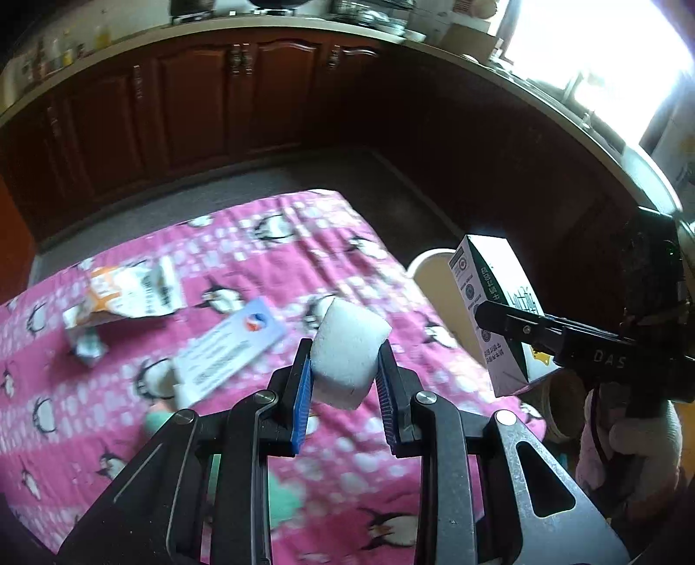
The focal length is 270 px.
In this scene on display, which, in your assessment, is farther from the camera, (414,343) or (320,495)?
(414,343)

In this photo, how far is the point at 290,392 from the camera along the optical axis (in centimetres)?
8.0

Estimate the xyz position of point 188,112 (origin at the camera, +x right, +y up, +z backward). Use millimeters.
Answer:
(-628, 697, -785)

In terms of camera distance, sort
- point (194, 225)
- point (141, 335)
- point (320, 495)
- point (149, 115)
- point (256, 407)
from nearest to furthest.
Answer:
point (256, 407) < point (320, 495) < point (141, 335) < point (194, 225) < point (149, 115)

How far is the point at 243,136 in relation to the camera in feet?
3.38

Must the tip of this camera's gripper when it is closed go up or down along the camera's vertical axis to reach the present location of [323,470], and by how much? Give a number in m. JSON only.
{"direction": "down", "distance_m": 0.123}

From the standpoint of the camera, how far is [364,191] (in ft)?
4.27

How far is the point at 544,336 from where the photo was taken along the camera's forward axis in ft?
0.36

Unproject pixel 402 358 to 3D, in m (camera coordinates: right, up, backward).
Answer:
(0.060, -0.075, -0.261)

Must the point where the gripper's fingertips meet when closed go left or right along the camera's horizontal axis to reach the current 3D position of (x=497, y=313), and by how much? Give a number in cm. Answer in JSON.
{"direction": "right", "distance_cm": 9.5}

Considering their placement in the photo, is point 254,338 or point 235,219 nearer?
point 254,338

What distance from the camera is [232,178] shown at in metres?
1.18

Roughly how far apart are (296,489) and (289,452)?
0.539ft

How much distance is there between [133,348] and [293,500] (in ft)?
0.70

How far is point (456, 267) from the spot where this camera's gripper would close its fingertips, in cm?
11.7

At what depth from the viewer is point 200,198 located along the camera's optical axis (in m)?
1.07

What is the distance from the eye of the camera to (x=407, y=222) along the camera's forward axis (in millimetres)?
1226

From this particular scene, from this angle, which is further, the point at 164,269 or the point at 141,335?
the point at 164,269

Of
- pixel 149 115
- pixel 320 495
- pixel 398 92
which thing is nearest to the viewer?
pixel 320 495

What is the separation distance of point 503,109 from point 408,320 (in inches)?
39.69

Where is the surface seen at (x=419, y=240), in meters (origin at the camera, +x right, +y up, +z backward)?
(0.343, 0.204, -1.176)

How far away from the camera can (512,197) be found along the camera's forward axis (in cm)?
88.7

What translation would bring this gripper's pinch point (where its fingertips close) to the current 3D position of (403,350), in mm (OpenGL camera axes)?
(62, -33, -136)

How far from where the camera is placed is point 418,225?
1.23 meters

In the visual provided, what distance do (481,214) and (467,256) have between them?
3.476 ft

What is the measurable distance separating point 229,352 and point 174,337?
0.07 meters

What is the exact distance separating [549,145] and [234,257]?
41.16 inches
